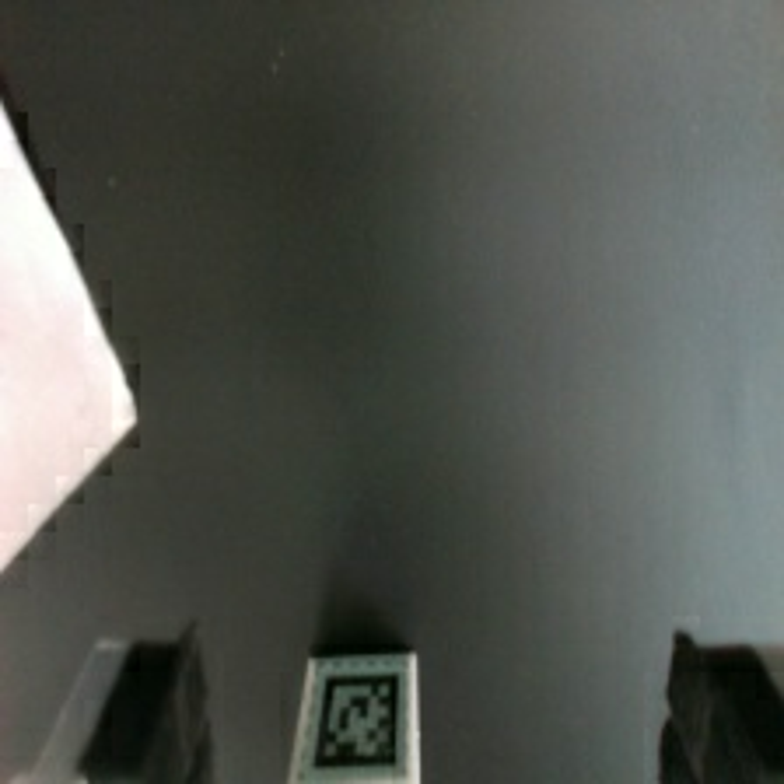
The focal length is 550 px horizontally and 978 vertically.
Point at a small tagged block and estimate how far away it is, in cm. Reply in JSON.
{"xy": [358, 715], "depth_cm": 14.4}
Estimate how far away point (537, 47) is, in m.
0.128
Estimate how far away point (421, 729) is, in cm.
16.1
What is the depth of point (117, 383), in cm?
14.4
